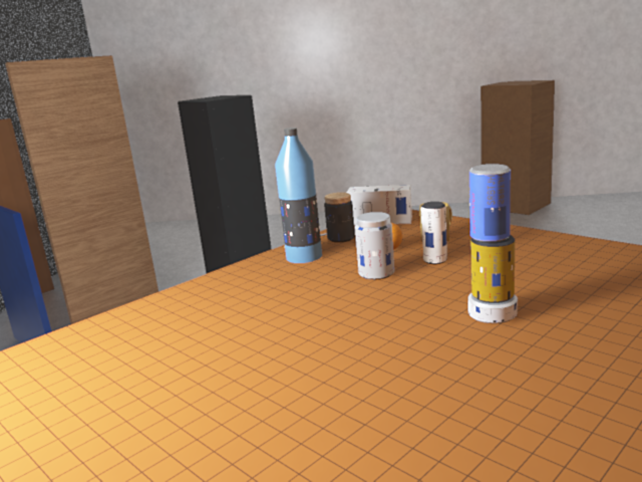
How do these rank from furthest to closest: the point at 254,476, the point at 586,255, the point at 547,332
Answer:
the point at 586,255, the point at 547,332, the point at 254,476

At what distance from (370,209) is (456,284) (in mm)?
493

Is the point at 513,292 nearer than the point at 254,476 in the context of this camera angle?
No

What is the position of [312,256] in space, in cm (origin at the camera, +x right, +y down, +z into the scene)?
(-2.0, 3.7, 138.9)

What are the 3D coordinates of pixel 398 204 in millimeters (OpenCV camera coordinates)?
(214, -101, 1596)

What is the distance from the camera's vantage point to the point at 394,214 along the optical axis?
5.275ft

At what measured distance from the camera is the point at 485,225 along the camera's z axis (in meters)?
0.961

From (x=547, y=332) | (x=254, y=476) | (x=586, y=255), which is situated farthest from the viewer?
(x=586, y=255)

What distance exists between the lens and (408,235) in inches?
59.44

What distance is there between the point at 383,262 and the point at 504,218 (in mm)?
332

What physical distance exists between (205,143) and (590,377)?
2192 mm

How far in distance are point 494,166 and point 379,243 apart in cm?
32.5

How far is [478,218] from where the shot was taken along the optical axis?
964 mm

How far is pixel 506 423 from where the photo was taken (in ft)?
2.436

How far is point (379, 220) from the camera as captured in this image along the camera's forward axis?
3.950 feet

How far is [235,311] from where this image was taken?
1159 mm

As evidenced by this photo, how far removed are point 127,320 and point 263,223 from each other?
5.880ft

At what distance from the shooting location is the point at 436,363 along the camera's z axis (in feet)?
2.952

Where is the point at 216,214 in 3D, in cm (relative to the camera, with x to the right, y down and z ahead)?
(-49.8, -12.7, 281.0)

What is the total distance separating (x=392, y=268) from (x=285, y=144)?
374 mm

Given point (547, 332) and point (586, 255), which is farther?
point (586, 255)

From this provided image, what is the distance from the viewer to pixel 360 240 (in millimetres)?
1226
